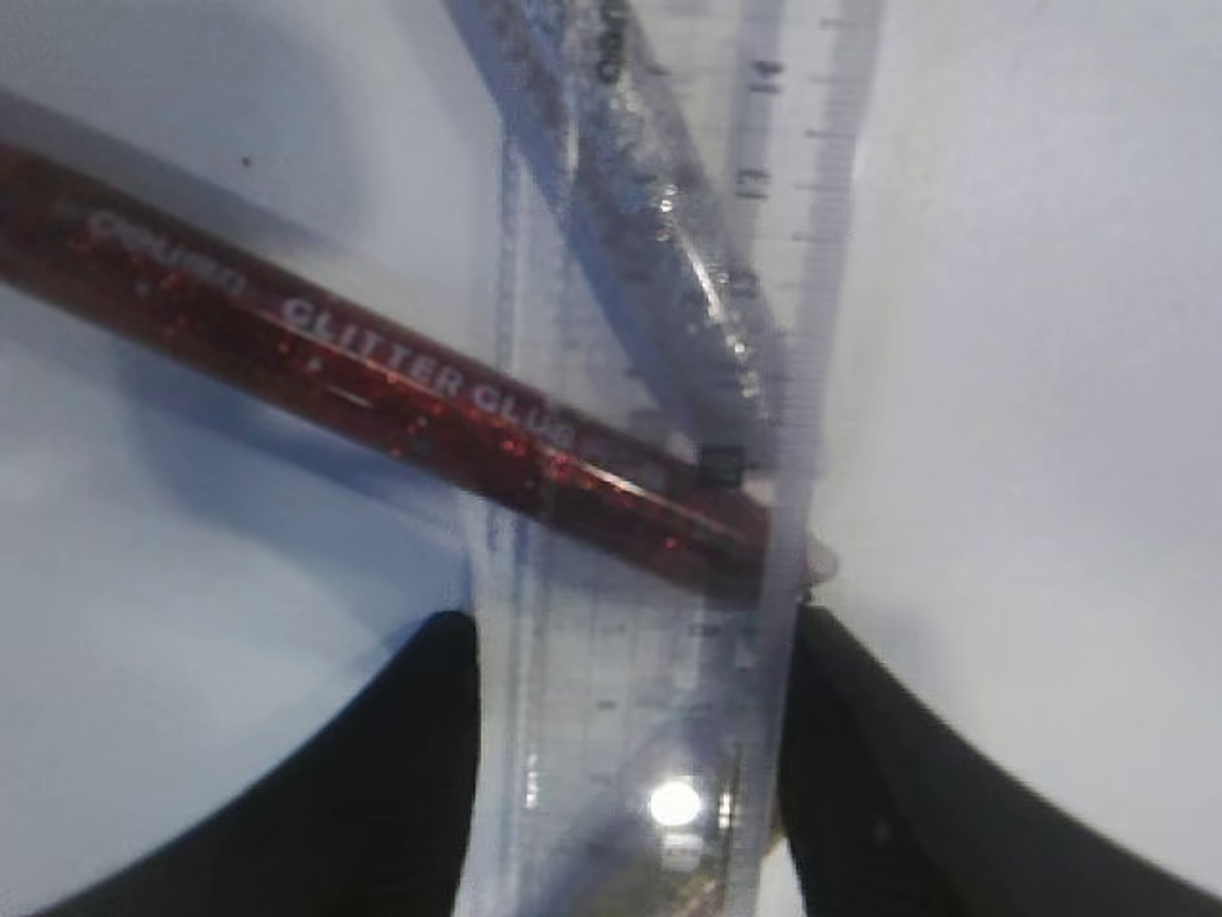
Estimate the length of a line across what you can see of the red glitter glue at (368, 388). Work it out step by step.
True size ≈ 1.4 cm
Edges: (346, 437), (399, 324)
Apparent size = sqrt((399 - 346)^2 + (437 - 324)^2) = 125 px
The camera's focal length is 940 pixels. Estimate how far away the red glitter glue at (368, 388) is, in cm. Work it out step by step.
Depth = focal length * true size / apparent size = 940 * 1.4 / 125 = 10.5 cm
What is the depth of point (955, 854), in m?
0.069
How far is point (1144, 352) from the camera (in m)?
0.115
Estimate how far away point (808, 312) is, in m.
0.108
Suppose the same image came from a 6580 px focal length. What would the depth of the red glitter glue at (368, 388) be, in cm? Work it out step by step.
Depth = focal length * true size / apparent size = 6580 * 1.4 / 125 = 73.7 cm
